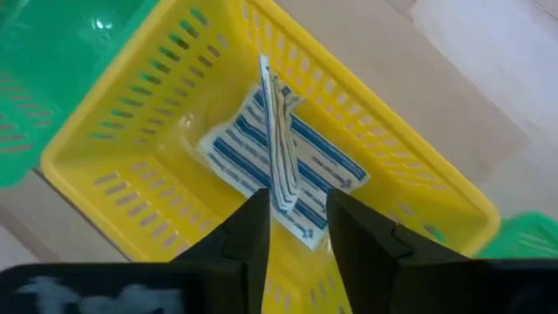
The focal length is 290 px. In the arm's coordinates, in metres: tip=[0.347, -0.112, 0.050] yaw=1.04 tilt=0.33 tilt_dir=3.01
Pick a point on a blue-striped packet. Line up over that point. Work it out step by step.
Blue-striped packet: pixel (281, 148)
Spot straight below the gripper: (308, 184)
Offset right in the picture ≈ -0.015 m
Offset up in the picture ≈ 0.019 m
Picture right, in the arm's axes = (cos(yaw), sin(yaw)) = (cos(1.04), sin(1.04)) = (0.506, 0.862)
Picture up, in the arm's axes = (-sin(yaw), cos(yaw)) = (-0.862, 0.506)
Move = offset right * picture right + offset up * picture up = -0.015 * (0.506, 0.862) + 0.019 * (-0.862, 0.506) = (-0.024, -0.003) m
New position = tip + move = (0.347, -0.112) + (-0.024, -0.003) = (0.323, -0.115) m
Distance to move = sqrt((-0.024)^2 + (-0.003)^2) = 0.024 m
Lined up before moving (within 0.02 m)? 0.024 >= 0.02, so no
